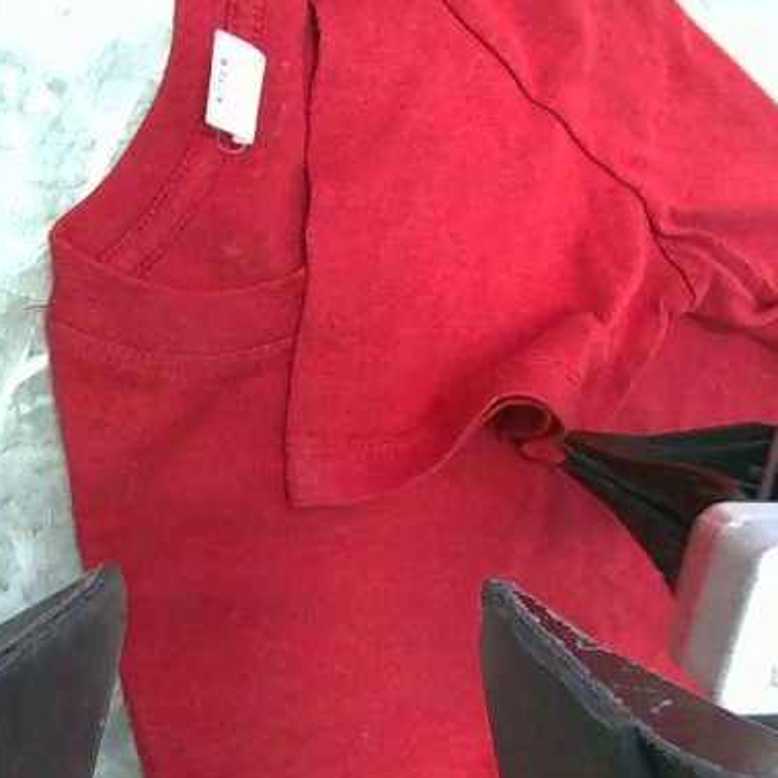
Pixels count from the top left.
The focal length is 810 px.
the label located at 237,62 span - 2.7cm
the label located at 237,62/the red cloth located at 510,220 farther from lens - The red cloth
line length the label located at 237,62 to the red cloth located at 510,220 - 11.9cm
